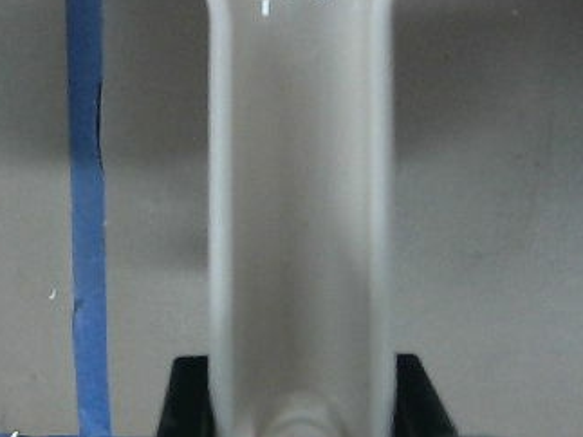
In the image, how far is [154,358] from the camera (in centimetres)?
26.1

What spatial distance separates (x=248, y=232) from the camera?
155 mm

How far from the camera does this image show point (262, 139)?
15.5cm

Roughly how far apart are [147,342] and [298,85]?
12.9 centimetres

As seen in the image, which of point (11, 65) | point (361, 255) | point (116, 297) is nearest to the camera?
point (361, 255)

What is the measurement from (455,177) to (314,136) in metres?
0.103

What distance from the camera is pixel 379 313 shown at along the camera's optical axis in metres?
0.147

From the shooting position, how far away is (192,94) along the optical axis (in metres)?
0.238

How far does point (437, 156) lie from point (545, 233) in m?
0.041

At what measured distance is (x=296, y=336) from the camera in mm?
157

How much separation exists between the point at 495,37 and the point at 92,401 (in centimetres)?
16.3

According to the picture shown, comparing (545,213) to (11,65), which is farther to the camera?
(545,213)

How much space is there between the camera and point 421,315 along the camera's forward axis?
0.261 metres

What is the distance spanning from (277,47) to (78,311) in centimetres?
13.2

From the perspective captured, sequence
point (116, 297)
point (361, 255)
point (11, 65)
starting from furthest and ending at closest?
point (116, 297), point (11, 65), point (361, 255)

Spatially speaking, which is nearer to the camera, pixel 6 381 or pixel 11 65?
pixel 11 65

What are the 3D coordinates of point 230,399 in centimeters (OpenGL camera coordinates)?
(-1.1, -3.1, -14.6)

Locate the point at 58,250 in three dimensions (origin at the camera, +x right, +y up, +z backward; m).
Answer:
(-0.070, -0.009, -0.249)

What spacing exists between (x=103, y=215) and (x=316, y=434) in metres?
0.116

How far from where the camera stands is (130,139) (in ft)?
0.789

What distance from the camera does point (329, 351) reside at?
15.6 cm

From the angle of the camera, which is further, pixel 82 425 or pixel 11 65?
pixel 82 425

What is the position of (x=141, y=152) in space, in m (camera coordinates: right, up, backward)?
(-0.043, 0.019, -0.242)
